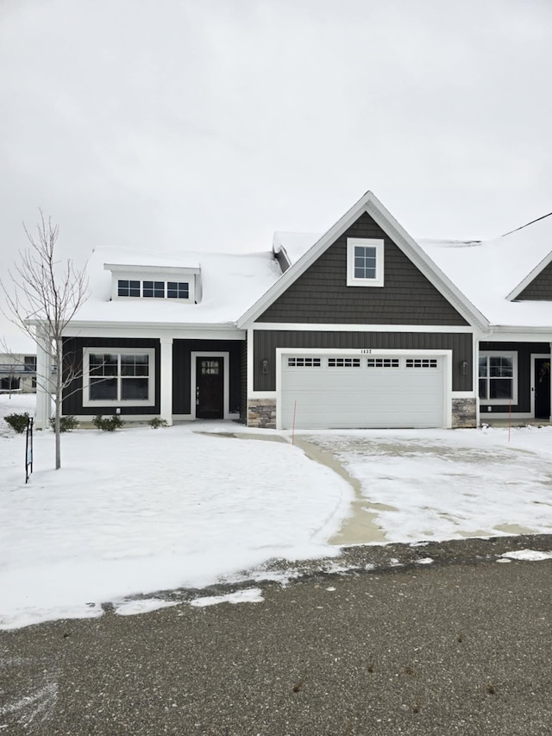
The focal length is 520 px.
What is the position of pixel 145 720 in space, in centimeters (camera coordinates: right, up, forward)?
(-64, -174, 256)

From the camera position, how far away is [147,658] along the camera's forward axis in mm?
3119

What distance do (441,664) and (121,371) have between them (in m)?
15.3

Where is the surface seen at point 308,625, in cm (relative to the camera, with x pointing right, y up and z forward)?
(22, -176, 355)

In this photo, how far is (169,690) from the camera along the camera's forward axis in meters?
2.80

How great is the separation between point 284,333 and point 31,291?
314 inches

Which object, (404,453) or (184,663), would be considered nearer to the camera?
(184,663)

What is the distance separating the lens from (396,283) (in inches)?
626

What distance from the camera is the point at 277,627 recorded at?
3508 millimetres

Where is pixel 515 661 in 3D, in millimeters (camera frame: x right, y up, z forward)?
(1436, -1759, 3115)

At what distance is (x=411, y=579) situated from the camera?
439 centimetres

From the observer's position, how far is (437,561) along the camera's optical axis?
4.83 m

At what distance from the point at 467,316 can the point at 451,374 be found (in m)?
1.85

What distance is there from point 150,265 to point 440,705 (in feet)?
52.6

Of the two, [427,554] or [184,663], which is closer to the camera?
[184,663]

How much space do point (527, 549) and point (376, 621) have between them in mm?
2362

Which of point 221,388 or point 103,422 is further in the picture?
point 221,388

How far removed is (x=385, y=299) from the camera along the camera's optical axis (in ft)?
52.0

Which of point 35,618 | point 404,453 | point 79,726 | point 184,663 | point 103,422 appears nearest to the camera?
point 79,726

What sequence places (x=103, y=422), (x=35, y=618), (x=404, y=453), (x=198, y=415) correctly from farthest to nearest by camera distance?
(x=198, y=415)
(x=103, y=422)
(x=404, y=453)
(x=35, y=618)

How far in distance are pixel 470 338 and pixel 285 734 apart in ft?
50.2

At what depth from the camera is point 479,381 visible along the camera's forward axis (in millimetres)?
18453

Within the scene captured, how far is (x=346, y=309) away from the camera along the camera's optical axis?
15719mm
